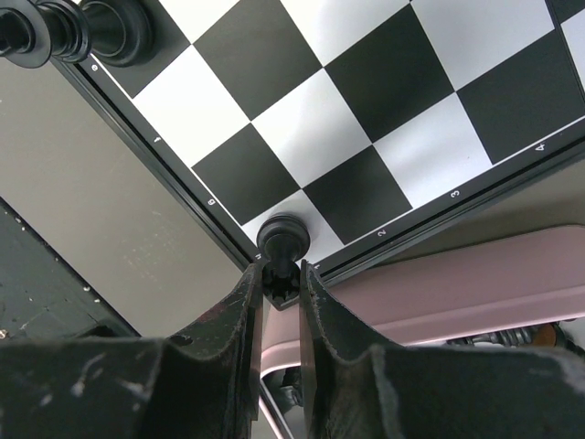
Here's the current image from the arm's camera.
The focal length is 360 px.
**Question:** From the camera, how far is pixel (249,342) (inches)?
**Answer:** about 3.0 in

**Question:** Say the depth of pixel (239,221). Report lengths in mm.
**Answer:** about 169 mm

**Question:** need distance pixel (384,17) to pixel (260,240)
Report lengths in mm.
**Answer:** about 101 mm

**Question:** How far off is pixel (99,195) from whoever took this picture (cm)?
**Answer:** about 19.3 cm

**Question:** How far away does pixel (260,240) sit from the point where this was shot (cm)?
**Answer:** about 16.4 cm

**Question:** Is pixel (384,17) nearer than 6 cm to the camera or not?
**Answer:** no

